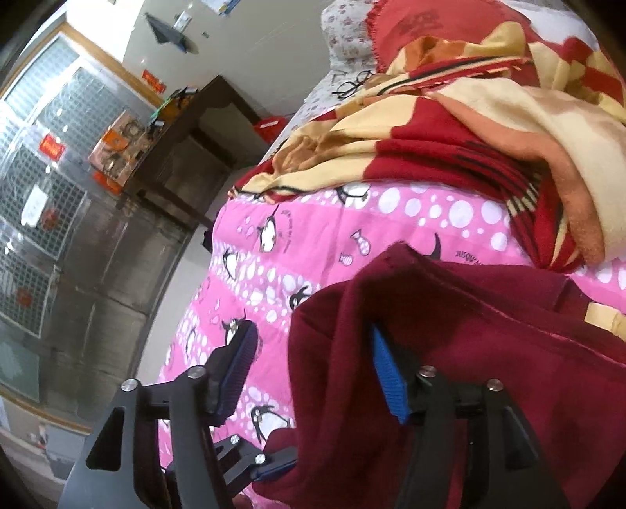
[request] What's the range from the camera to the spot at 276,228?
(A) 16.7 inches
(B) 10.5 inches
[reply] B
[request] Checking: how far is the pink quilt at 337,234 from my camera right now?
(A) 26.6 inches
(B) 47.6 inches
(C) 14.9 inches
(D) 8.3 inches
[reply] D
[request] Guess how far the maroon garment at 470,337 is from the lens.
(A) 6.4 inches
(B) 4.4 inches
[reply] B
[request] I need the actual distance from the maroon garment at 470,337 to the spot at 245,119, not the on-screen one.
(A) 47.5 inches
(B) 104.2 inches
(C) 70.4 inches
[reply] C
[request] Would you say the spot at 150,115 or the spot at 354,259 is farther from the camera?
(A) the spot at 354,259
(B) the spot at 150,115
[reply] B
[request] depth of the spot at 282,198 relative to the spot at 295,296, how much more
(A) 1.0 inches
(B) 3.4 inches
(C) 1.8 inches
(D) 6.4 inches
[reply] C
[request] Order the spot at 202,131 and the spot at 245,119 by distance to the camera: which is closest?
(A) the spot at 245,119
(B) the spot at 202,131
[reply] A
